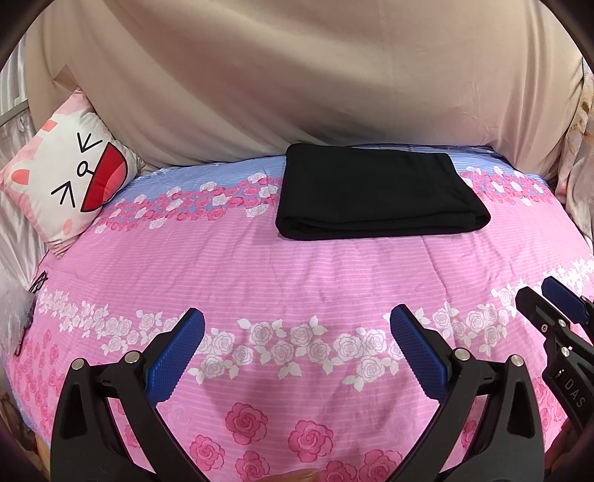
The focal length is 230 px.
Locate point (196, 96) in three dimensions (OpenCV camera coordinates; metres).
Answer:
(-0.193, -0.284, 0.344)

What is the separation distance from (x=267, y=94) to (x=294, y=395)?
42.3 cm

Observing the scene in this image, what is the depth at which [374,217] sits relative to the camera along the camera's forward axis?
263 millimetres

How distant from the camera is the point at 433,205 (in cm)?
25.4

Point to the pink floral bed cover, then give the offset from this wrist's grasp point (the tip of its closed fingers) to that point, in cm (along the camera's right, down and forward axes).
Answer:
(297, 282), offset (0.2, 0.9, 11.6)

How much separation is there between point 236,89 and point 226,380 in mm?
427

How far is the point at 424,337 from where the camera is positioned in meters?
0.073

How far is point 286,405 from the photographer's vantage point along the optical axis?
153 millimetres

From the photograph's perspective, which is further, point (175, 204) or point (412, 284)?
point (175, 204)

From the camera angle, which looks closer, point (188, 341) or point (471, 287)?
point (188, 341)

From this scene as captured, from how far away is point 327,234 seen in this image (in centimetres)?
28.2

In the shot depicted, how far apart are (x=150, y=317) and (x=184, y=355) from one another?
0.200m

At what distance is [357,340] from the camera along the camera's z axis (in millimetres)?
190

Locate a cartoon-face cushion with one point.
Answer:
(71, 178)

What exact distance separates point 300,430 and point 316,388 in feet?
0.134

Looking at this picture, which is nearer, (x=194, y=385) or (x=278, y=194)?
(x=194, y=385)

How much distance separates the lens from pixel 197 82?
314mm

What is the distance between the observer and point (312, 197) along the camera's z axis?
0.281m

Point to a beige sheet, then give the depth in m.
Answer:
[297,82], 0.299 m

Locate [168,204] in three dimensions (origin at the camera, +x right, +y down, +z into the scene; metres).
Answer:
(-0.260, -0.077, 0.408)
